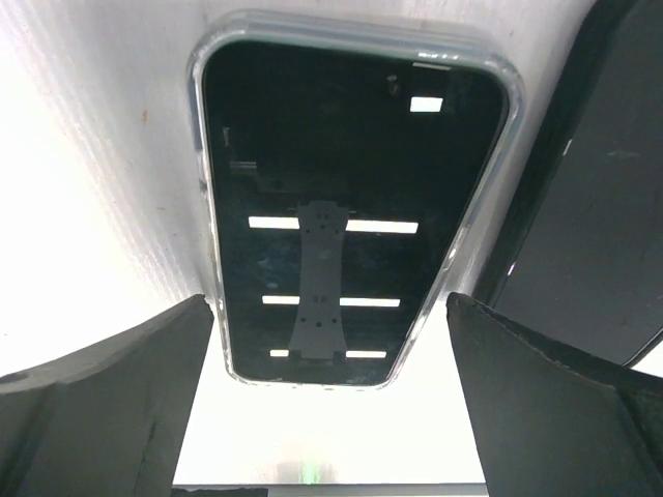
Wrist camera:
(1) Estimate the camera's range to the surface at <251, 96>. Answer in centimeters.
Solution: 9.4 cm
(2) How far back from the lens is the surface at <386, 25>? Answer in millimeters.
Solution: 90 mm
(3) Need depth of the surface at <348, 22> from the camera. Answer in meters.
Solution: 0.089 m
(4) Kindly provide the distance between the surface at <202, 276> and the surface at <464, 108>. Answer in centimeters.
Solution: 10.4 cm
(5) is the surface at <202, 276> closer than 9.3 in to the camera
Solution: Yes
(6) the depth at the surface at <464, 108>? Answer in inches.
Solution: 3.8 in
